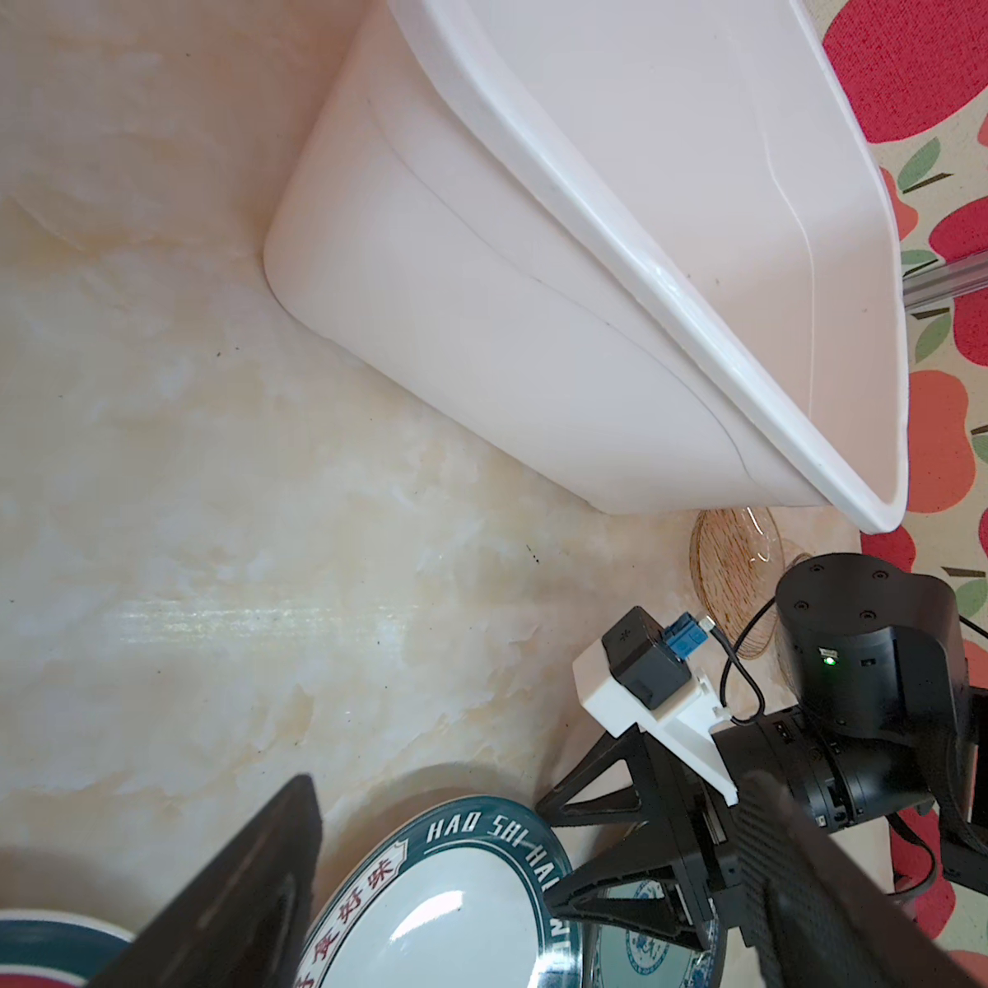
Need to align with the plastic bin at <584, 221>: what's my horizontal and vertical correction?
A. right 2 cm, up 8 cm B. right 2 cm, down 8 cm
A. right 2 cm, up 8 cm
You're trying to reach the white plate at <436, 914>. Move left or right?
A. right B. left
B. left
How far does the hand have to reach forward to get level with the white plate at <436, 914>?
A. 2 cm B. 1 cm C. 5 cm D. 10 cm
D. 10 cm
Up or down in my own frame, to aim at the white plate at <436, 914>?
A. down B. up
A. down
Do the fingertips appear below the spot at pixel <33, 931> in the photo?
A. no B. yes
A. no
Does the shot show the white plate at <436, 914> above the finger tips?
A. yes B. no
B. no
